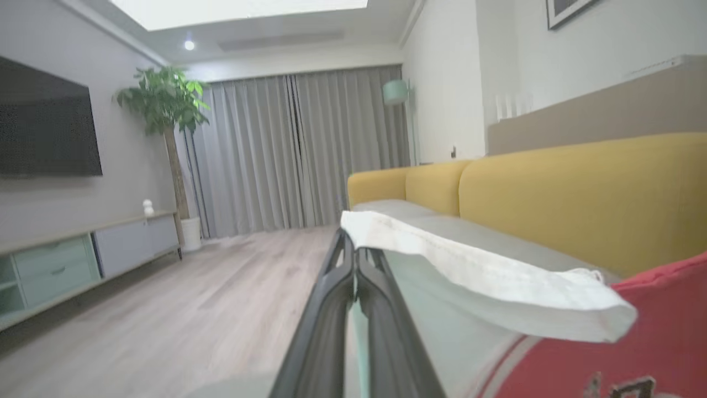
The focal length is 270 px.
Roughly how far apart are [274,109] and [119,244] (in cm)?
242.0

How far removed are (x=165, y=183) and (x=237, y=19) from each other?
192.0cm

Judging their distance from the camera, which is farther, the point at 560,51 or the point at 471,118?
the point at 471,118

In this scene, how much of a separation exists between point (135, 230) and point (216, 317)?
1222 mm

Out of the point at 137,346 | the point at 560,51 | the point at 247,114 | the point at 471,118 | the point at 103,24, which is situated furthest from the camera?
the point at 247,114

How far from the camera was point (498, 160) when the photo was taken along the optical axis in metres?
1.303

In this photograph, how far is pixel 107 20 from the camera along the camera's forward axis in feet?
7.623

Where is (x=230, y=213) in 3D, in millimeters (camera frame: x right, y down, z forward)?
(-1673, 36, 3647)

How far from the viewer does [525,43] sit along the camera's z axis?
169.8cm

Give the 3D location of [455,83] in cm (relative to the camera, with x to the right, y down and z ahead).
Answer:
(82.8, -103.2, 215.4)

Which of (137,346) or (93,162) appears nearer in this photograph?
(137,346)

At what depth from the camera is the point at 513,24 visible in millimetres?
1760

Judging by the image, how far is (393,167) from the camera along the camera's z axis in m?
3.745

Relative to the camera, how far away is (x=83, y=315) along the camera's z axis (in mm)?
1521

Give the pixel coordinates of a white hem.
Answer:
(469, 271)

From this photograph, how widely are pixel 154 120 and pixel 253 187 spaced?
1318mm

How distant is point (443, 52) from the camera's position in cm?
232.2

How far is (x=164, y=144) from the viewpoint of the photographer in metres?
3.078
